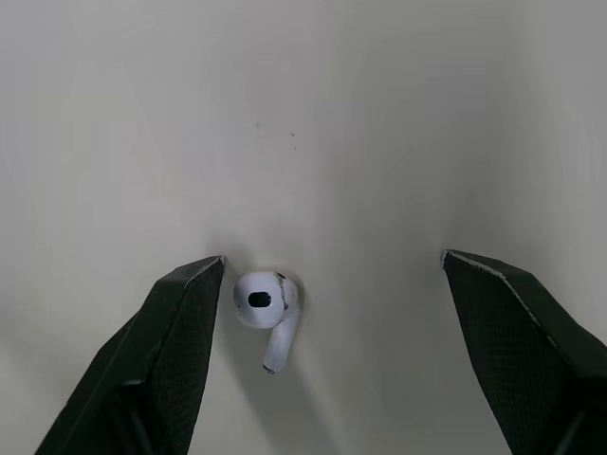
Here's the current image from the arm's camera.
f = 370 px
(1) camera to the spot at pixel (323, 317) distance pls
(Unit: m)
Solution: 0.11 meters
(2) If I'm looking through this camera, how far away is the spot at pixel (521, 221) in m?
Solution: 0.10 meters
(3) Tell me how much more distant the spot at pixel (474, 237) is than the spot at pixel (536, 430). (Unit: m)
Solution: 0.03 meters
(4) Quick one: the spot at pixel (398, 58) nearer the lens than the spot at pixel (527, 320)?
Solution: nope
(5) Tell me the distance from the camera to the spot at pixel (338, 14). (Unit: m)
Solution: 0.09 meters
